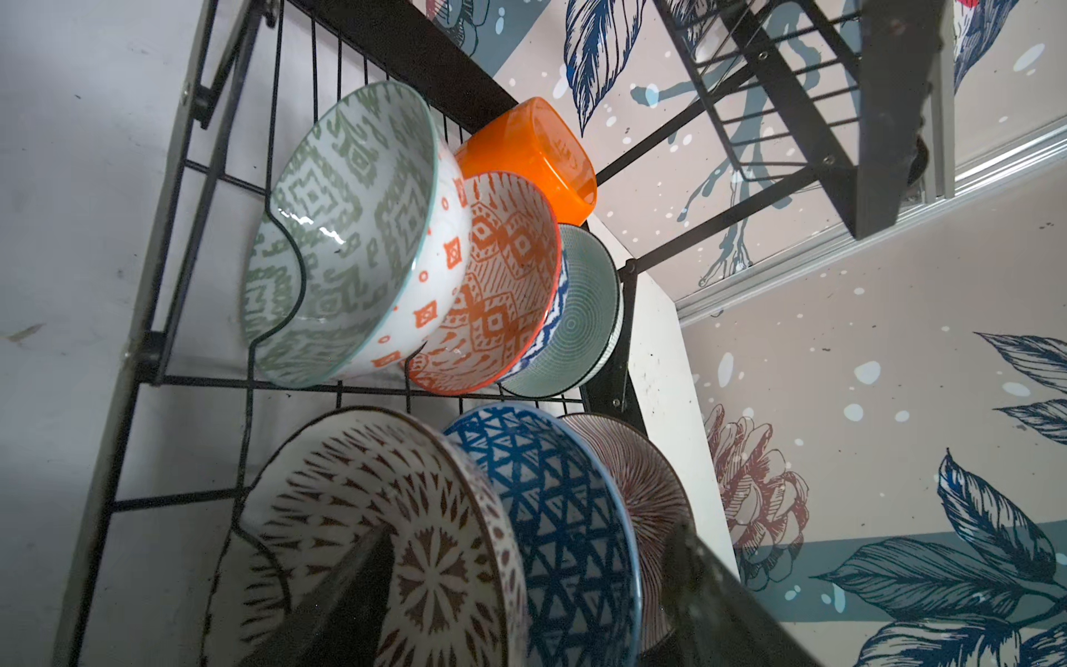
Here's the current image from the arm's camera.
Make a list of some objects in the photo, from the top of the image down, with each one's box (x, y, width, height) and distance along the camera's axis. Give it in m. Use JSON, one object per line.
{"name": "orange plastic cup", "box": [455, 97, 142, 128], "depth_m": 0.248}
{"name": "orange patterned bowl", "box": [410, 172, 152, 223], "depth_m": 0.195}
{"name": "green patterned bowl", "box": [501, 225, 120, 173], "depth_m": 0.220}

